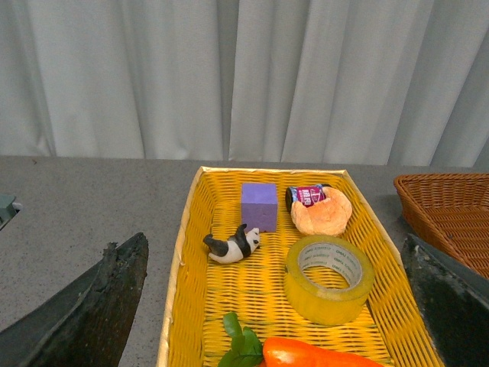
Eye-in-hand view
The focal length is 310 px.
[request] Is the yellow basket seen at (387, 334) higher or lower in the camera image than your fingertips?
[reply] lower
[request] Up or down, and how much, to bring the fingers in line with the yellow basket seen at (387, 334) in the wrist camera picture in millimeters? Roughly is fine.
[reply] 258 down
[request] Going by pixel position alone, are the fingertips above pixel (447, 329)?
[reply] yes
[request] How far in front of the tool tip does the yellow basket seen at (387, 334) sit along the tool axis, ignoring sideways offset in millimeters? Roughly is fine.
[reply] 142
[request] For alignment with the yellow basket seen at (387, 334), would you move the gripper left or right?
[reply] right
